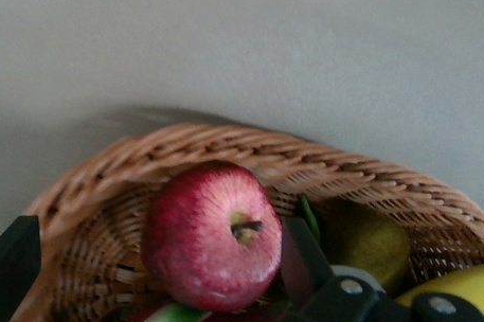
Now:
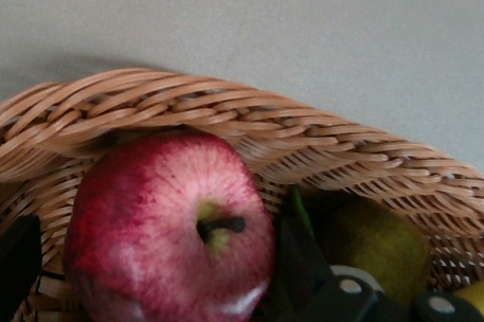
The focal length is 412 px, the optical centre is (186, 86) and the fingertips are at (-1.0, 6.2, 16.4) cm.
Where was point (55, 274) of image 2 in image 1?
[127, 267]
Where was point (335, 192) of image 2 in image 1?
[332, 198]
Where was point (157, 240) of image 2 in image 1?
[207, 238]
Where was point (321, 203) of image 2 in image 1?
[323, 207]
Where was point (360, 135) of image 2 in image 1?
[343, 159]
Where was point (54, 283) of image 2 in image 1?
[126, 273]
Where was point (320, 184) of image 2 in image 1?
[320, 193]
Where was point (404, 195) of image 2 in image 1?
[383, 199]
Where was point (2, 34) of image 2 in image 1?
[81, 95]
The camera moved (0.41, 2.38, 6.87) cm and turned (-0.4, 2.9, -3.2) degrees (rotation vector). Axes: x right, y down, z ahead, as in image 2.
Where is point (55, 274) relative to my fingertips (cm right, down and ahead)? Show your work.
Same point in image 1: (127, 267)
Lens distortion: small
Corrected for the turn = (127, 267) rotated by (0.4, -2.9, 3.2) degrees = (96, 261)
Disparity in x = 96 - 55 = 41 px
Pixels from centre = 96 - 186 = -90 px
Depth = (focal length * move right - pixels from centre * move ahead) / disparity = (412 * 0.41 - (-90) * 6.87) / 41 = (168.92 - (-618.3)) / 41 = 787.22 / 41 = 19.2 cm
Right of the camera: about -6.2 cm
Down from the camera: about 8.9 cm
Offset = (right, down, depth) - fingertips = (-6.2, 8.9, 19.2) - (-1.0, 6.2, 16.4) = (-5.2, 2.7, 2.8) cm
Would the fingertips close on that exact spot? no
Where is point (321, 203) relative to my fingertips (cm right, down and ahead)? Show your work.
Same point in image 1: (323, 207)
Lens distortion: small
Corrected for the turn = (323, 207) rotated by (0.4, -2.9, 3.2) degrees = (293, 209)
Disparity in x = 293 - 321 = -28 px
Pixels from centre = 293 - 186 = 107 px
Depth = (focal length * move right - pixels from centre * move ahead) / disparity = (412 * 0.41 - 107 * 6.87) / (-28) = (168.92 - 735.09) / (-28) = -566.17 / (-28) = 20.2 cm
Right of the camera = (x - centre x) * depth / focal length = (321 - 186) * 20.2 / 412 = 6.6 cm
Down from the camera = (y - centre y) * depth / focal length = (203 - 86) * 20.2 / 412 = 5.7 cm
Offset = (right, down, depth) - fingertips = (6.6, 5.7, 20.2) - (-1.0, 6.2, 16.4) = (7.6, -0.5, 3.8) cm
Would the fingertips close on that exact spot? no
